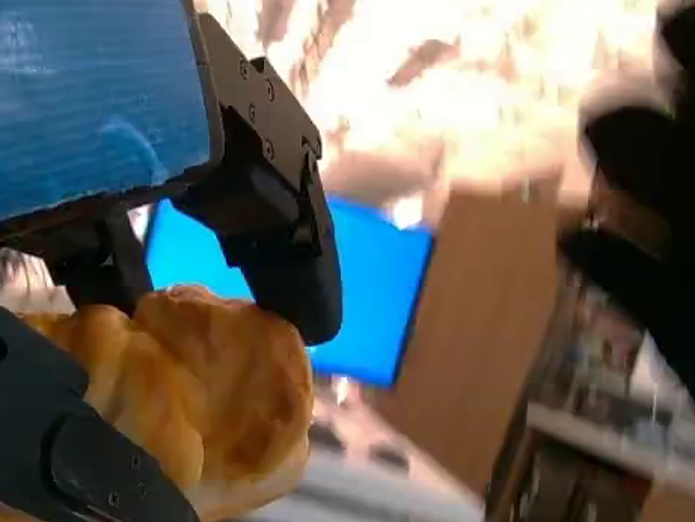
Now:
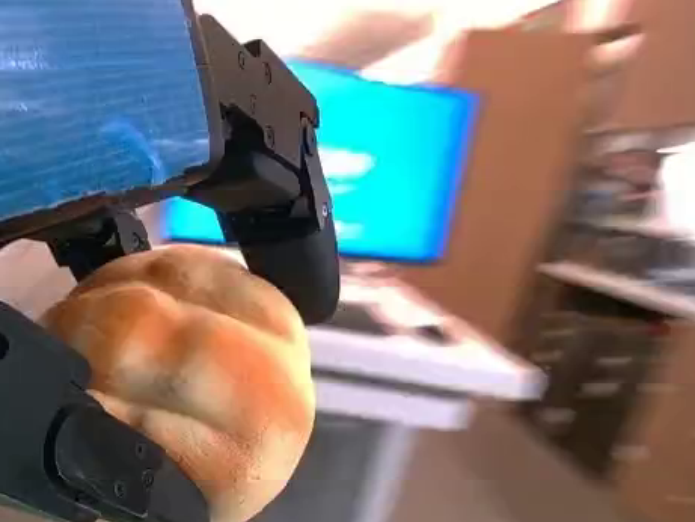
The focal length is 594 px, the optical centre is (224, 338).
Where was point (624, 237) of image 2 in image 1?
[596, 392]
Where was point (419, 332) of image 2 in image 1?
[373, 455]
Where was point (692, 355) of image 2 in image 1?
[661, 517]
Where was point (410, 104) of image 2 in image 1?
[376, 234]
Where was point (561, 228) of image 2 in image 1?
[536, 379]
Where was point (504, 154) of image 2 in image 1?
[482, 303]
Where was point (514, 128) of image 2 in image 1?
[493, 280]
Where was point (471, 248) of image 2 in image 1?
[448, 389]
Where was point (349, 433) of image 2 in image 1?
out of view
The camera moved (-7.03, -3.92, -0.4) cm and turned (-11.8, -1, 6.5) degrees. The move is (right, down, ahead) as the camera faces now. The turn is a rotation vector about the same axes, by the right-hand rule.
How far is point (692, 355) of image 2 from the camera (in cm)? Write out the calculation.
In image 1: (661, 517)
Lens distortion: too large to triangulate
Depth by eye ≈ 206.0 cm
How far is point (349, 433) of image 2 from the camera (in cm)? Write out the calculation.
In image 1: out of view, so can't triangulate
Depth by eye ≈ 130.9 cm
